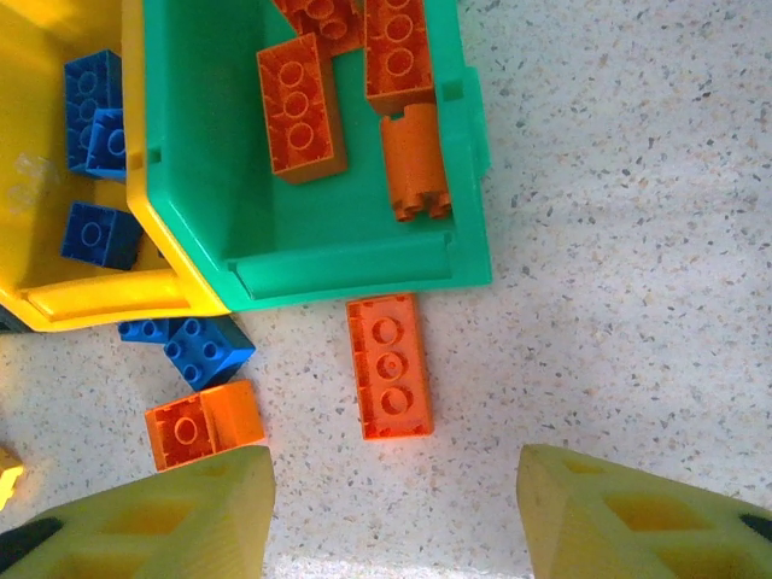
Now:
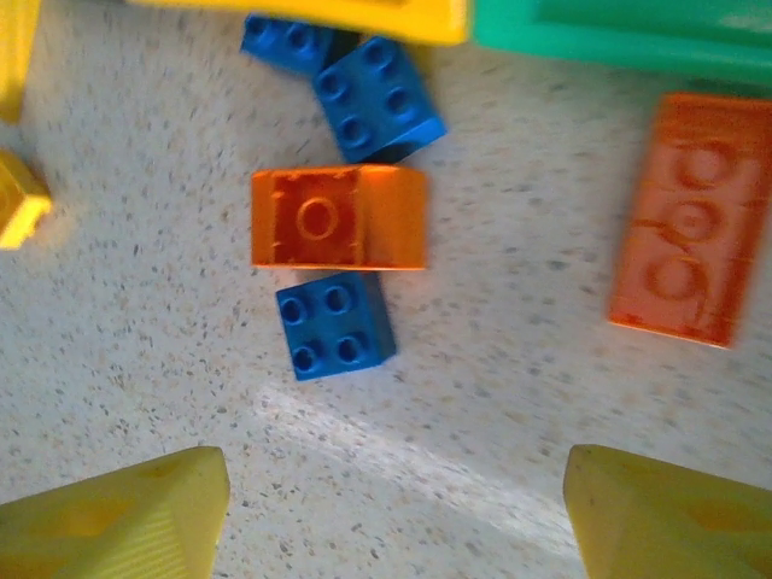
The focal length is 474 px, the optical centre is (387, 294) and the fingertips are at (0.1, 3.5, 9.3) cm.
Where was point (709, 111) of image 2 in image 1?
[376, 304]
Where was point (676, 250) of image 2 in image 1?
[391, 383]
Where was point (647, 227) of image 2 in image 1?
[373, 374]
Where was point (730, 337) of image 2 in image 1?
[434, 427]
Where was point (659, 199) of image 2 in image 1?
[372, 357]
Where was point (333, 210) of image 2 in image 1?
[193, 423]
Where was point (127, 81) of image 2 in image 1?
[62, 370]
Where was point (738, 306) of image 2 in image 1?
[432, 407]
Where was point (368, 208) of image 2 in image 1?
[212, 415]
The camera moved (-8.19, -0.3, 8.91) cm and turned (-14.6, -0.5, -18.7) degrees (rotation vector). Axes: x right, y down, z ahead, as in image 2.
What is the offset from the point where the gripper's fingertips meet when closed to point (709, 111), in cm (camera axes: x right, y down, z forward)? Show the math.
Match in image 1: (376, 304)
Lens distortion: small
With the camera's turn undone = (376, 304) rotated by (14.6, 0.5, 18.7) degrees = (397, 180)
Disparity in x = 397 − 709 = -312 px
Pixels from centre = 397 − 387 = 10 px
Depth = (focal length × move right − pixels from centre × move ahead) / disparity = (474 × (-8.19) − 10 × 8.91) / (-312) = (-3882.06 − 89.1) / (-312) = -3971.16 / (-312) = 12.7 cm
Right of the camera ≈ 8.8 cm
Down from the camera ≈ -5.0 cm
Offset = (right, down, depth) − fingertips = (8.8, -5.0, 12.7) − (0.1, 3.5, 9.3) = (8.7, -8.5, 3.4) cm
Would the fingertips close on that exact spot? no
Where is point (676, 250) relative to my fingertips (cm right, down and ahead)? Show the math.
Match in image 1: (391, 383)
Lens distortion: small
With the camera's turn undone = (391, 383) rotated by (14.6, 0.5, 18.7) degrees = (386, 261)
Disparity in x = 386 − 676 = -290 px
Pixels from centre = 386 − 387 = -1 px
Depth = (focal length × move right − pixels from centre × move ahead) / disparity = (474 × (-8.19) − (-1) × 8.91) / (-290) = (-3882.06 − (-8.91)) / (-290) = -3873.15 / (-290) = 13.4 cm
Right of the camera = (x − centre x) × depth / focal length = (676 − 387) × 13.4 / 474 = 8.2 cm
Down from the camera = (y − centre y) × depth / focal length = (250 − 294) × 13.4 / 474 = -1.2 cm
Offset = (right, down, depth) − fingertips = (8.2, -1.2, 13.4) − (0.1, 3.5, 9.3) = (8.1, -4.7, 4.1) cm
Would the fingertips close on that exact spot? no
